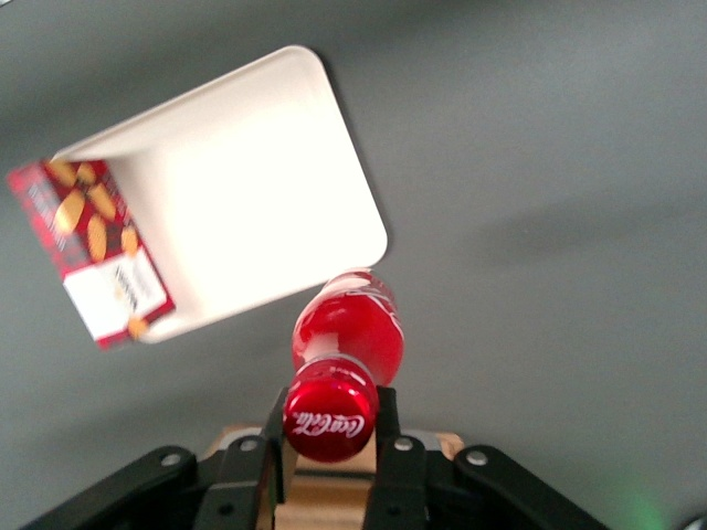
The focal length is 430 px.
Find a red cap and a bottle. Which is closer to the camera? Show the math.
Red cap: pixel (329, 413), depth ≈ 11.9 cm
Bottle: pixel (347, 336), depth ≈ 17.0 cm
Comparison: 11.9 < 17.0
Closer to the camera: red cap
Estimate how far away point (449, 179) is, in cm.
48.0
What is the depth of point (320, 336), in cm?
17.1
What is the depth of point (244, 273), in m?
0.522
